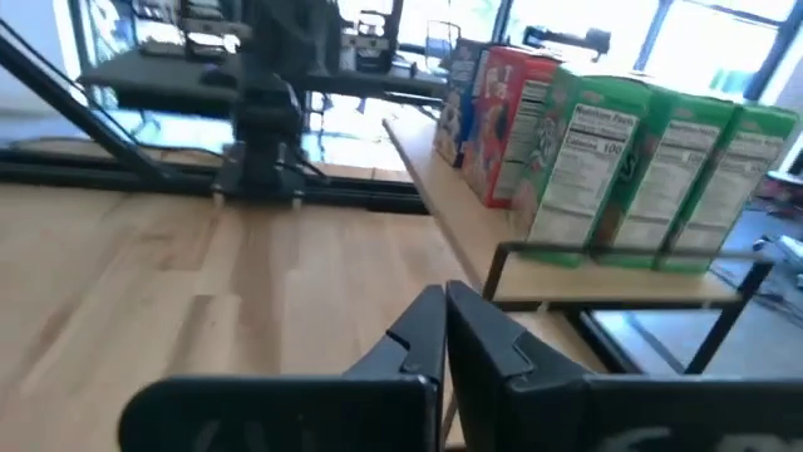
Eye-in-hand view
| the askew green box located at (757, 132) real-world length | 10 cm |
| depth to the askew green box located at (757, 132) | 25 cm |
